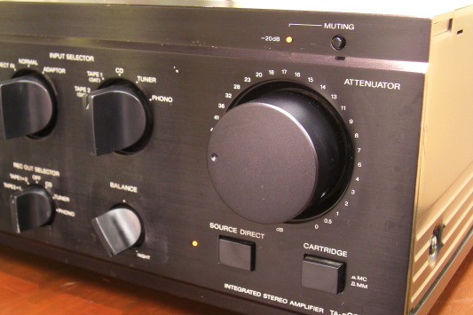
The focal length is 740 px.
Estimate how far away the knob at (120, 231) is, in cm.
34.6
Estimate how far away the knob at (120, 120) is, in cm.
32.9
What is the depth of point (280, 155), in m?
0.28
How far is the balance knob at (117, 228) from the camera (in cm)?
34.6
